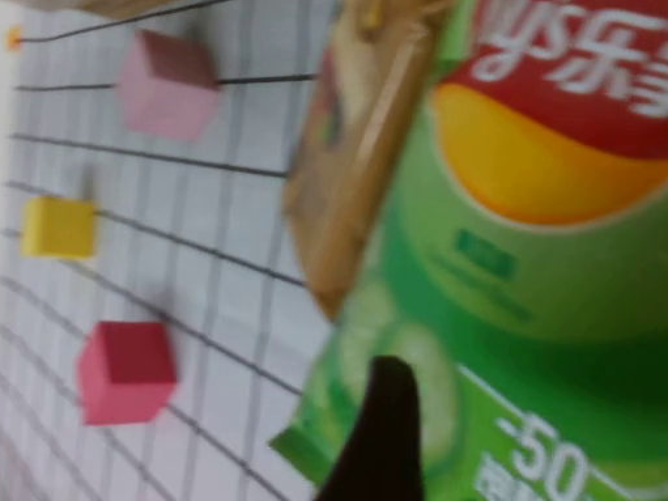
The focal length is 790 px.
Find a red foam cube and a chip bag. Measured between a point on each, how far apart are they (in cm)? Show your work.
Red foam cube: at (127, 360), depth ≈ 37.5 cm
Chip bag: at (551, 275), depth ≈ 13.4 cm
Gap across the image ≈ 14.3 cm
Depth gap = 37.5 − 13.4 = 24.1 cm
Distance = √(gap across the image² + depth gap²) = √(14.3² + 24.1²) = 28.0 cm
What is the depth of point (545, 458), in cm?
13.4
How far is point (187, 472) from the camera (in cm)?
35.7
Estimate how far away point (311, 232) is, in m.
0.263
